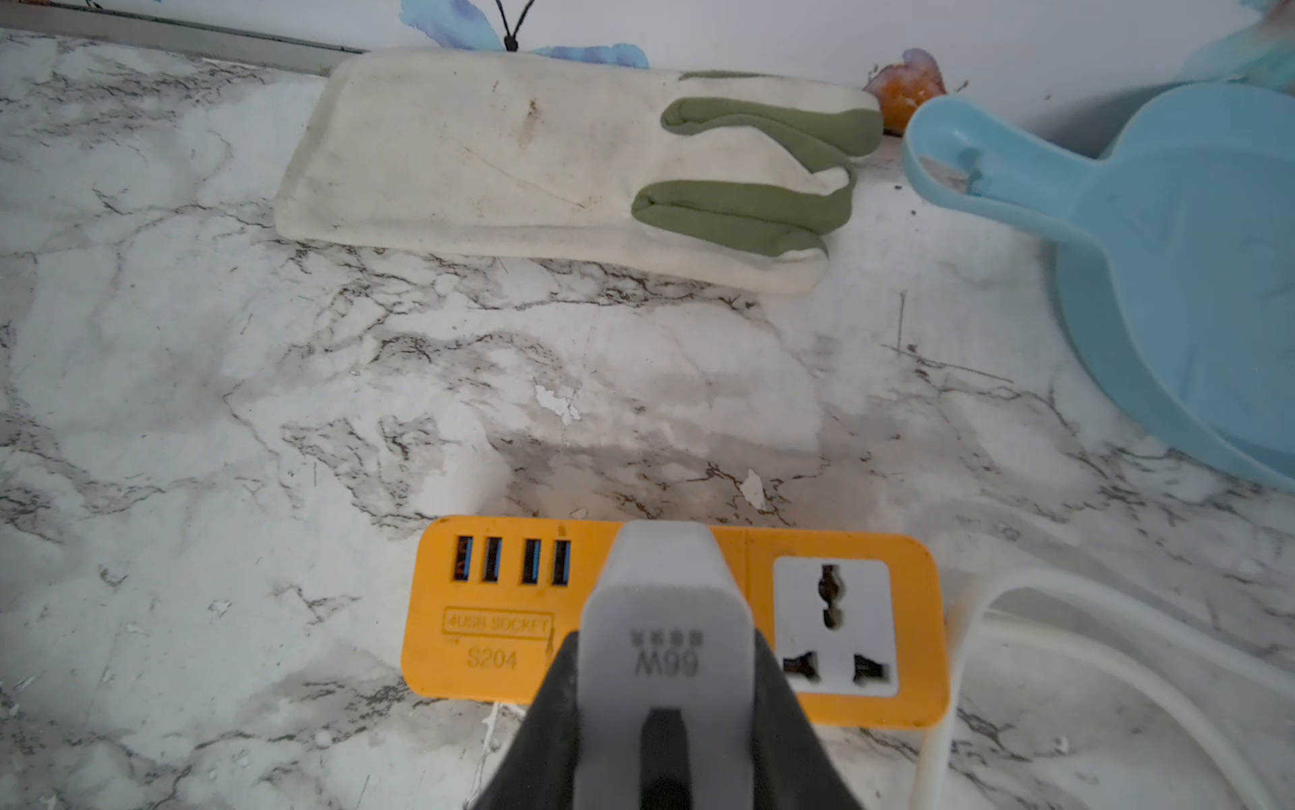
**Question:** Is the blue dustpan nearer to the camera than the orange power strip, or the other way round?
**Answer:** The orange power strip

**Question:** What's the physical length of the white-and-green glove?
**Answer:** Approx. 24.6 cm

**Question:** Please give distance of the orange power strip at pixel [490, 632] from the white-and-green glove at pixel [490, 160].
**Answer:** Approx. 18.1 cm

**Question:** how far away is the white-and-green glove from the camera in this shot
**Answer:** Approx. 20.4 cm

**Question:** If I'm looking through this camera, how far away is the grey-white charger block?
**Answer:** Approx. 7.4 cm

